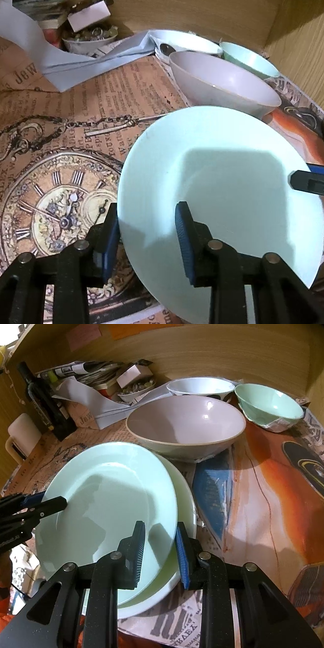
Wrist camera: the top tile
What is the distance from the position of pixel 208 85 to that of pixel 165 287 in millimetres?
172

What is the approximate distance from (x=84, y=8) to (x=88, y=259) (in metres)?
0.359

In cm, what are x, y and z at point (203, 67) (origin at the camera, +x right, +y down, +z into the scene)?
(6.6, -14.6, 27.5)

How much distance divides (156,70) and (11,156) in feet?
0.842

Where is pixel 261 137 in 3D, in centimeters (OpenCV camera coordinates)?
(10.2, -2.4, 17.9)

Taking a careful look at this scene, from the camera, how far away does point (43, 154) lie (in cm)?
15.9

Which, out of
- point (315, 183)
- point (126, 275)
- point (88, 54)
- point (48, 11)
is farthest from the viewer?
point (88, 54)

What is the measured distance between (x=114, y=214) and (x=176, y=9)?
0.436 metres

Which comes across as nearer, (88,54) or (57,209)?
(57,209)

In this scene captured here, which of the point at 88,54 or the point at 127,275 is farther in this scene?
the point at 88,54

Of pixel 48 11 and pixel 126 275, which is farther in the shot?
pixel 48 11

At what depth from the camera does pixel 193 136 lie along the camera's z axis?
6.48 inches

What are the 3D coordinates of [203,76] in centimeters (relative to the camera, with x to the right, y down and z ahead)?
(6.6, -13.2, 27.7)

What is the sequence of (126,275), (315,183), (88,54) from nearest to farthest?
(126,275) < (315,183) < (88,54)

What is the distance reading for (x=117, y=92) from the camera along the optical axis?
0.809ft

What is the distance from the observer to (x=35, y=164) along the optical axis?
0.494 feet

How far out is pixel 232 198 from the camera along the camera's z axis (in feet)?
0.493

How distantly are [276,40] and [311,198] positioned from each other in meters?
0.464

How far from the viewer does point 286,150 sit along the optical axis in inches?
6.76

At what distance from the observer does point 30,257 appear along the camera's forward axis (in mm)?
60

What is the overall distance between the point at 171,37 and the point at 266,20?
0.295 metres

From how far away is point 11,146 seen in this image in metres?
0.155

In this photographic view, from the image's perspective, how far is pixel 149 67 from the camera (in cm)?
30.4
